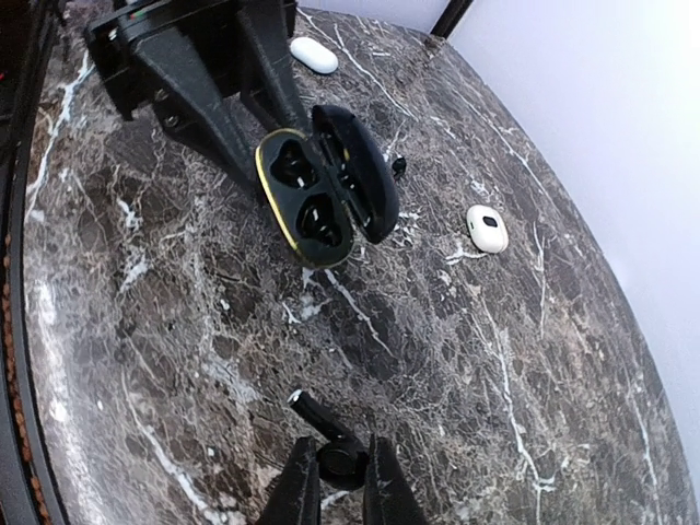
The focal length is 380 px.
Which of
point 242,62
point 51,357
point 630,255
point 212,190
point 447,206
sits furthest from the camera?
point 630,255

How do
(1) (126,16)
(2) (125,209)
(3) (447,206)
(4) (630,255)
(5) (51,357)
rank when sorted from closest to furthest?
(1) (126,16) → (5) (51,357) → (2) (125,209) → (3) (447,206) → (4) (630,255)

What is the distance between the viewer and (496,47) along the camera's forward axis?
0.617 metres

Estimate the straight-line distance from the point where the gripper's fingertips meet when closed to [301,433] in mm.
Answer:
139

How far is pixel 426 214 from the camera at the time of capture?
1.186 ft

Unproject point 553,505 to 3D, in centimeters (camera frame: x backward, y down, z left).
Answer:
(-25.5, 22.2, -19.7)

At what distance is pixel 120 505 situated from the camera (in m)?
0.155

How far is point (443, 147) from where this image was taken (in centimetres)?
43.9

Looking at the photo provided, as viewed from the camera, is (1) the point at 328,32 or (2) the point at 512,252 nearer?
(2) the point at 512,252

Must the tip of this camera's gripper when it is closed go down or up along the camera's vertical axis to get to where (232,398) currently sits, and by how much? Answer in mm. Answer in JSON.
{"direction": "down", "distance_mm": 31}

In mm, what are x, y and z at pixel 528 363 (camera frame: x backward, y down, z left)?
(-322, 97, -183)

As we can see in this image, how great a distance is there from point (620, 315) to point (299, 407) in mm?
551

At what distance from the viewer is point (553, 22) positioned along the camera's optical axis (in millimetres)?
499

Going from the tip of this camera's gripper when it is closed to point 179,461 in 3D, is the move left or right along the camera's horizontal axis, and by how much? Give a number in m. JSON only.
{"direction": "left", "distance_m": 0.092}

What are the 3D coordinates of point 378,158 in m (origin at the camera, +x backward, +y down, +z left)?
(-0.121, -0.035, -0.013)

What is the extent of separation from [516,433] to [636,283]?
404 mm

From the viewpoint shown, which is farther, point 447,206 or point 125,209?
point 447,206

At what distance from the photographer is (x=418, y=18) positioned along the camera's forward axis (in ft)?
2.203

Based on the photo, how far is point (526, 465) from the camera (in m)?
0.266

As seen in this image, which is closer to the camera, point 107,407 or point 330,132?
point 330,132

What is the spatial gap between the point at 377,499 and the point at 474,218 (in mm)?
338

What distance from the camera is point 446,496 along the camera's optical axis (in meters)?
0.230

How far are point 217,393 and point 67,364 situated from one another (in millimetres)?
97

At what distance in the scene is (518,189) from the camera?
1.533 feet

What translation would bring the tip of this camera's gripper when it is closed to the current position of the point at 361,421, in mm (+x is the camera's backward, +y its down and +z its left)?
(-144, 54, -14)

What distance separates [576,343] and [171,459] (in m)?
0.416

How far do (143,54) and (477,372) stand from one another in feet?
1.029
